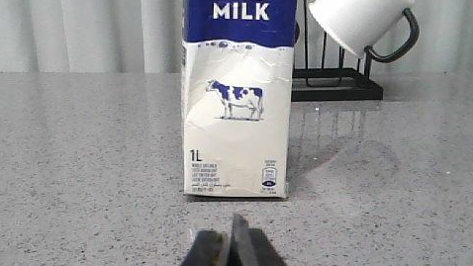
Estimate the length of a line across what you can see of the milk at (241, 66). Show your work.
Physical size ≈ 7.3 cm
Edge pixels: (181, 66), (292, 66)
Size in the image = 292 - 181 = 111 px
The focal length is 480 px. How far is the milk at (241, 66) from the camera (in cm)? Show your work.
Distance = focal length · physical size / size in the image = 480 · 7.3 / 111 = 31.6 cm
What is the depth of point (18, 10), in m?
0.748
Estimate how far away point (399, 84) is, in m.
0.693
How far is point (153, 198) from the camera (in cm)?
36.1
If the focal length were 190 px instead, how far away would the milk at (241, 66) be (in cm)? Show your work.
Distance = focal length · physical size / size in the image = 190 · 7.3 / 111 = 12.5 cm
